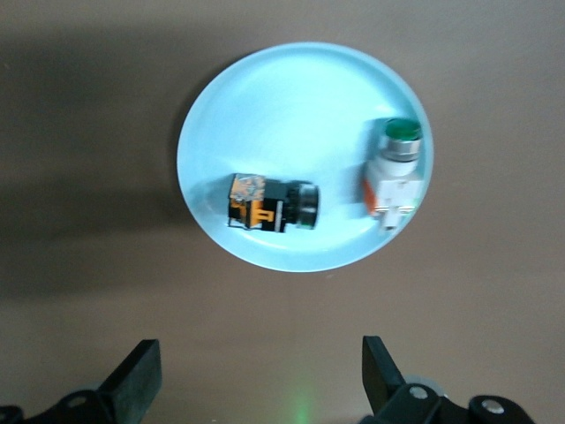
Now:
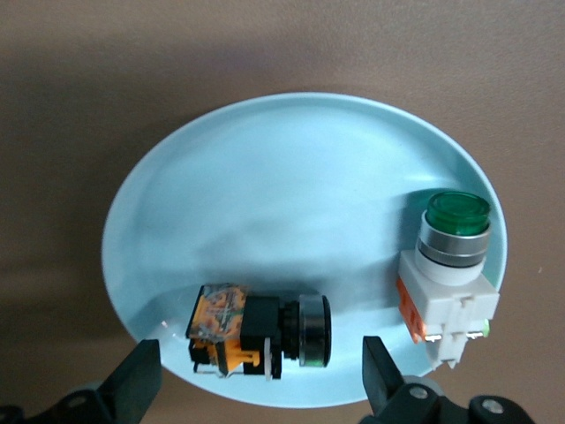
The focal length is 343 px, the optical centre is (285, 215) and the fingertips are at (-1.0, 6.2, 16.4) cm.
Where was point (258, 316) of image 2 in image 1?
[273, 190]
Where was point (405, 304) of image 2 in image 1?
[367, 194]
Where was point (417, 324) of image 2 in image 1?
[373, 203]
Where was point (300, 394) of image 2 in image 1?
[293, 261]
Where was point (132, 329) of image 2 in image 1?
[187, 198]
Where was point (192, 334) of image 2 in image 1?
[232, 195]
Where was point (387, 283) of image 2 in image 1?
[357, 184]
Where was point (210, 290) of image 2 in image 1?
[240, 176]
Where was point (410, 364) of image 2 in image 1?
[367, 244]
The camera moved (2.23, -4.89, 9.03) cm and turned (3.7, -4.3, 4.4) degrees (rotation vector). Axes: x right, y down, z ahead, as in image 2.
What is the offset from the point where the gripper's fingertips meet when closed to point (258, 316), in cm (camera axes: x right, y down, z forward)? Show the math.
Same point in image 1: (273, 190)
Lens distortion: small
With the camera's turn undone = (273, 190) rotated by (-3.7, 4.3, -4.4) degrees = (298, 212)
Parallax in y = 212 - 316 = -104 px
Pixels from centre = 212 - 215 = -3 px
Depth = (focal length · move down - pixels from centre · move ahead) / parallax = (343 · (-4.89) - (-3) · 9.03) / (-104) = (-1677.27 - (-27.09)) / (-104) = -1650.18 / (-104) = 15.9 cm
Right of the camera = (x - centre x) · depth / focal length = (258 - 285) · 15.9 / 343 = -1.3 cm
Down from the camera = (y - centre y) · depth / focal length = (316 - 215) · 15.9 / 343 = 4.7 cm
From the fingertips = (right, down, depth) - fingertips = (-1.3, 4.7, 15.9) - (-1.0, 6.2, 16.4) = (-0.3, -1.5, -0.5) cm
Is that point where the fingertips would close? maybe
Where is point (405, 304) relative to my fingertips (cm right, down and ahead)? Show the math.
Same point in image 1: (367, 194)
Lens distortion: small
With the camera's turn undone = (367, 194) rotated by (-3.7, 4.3, -4.4) degrees = (393, 209)
Parallax in y = 209 - 304 = -95 px
Pixels from centre = 209 - 215 = -6 px
Depth = (focal length · move down - pixels from centre · move ahead) / parallax = (343 · (-4.89) - (-6) · 9.03) / (-95) = (-1677.27 - (-54.18)) / (-95) = -1623.09 / (-95) = 17.1 cm
Right of the camera = (x - centre x) · depth / focal length = (405 - 285) · 17.1 / 343 = 6.0 cm
Down from the camera = (y - centre y) · depth / focal length = (304 - 215) · 17.1 / 343 = 4.4 cm
From the fingertips = (right, down, depth) - fingertips = (6.0, 4.4, 17.1) - (-1.0, 6.2, 16.4) = (7.0, -1.8, 0.7) cm
Is that point where the fingertips would close? no
